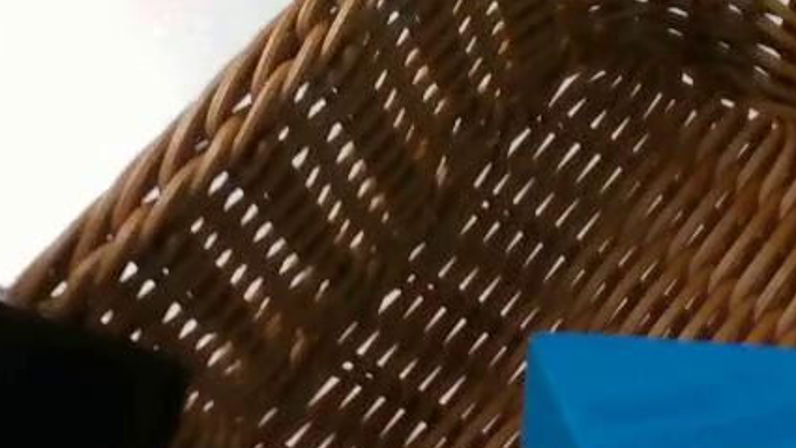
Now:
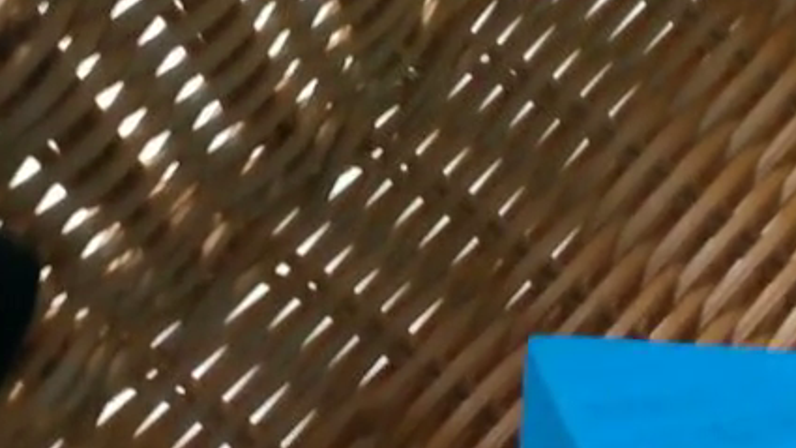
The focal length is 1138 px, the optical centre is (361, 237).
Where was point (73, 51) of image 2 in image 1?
[201, 233]
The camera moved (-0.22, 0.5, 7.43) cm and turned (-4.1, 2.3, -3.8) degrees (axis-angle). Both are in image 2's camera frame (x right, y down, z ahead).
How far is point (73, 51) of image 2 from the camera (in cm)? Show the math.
In image 1: (201, 233)
Lens distortion: small
Without the rotation = (201, 233) rotated by (4.1, -2.3, 3.8) degrees = (157, 139)
Shift in y = 139 − 51 = 88 px
Pixels from centre = 139 − 237 = -98 px
Depth = (focal length × move down − pixels from centre × move ahead) / shift = (1138 × 0.5 − (-98) × 7.43) / 88 = (569 − (-728.14)) / 88 = 1297.14 / 88 = 14.7 cm
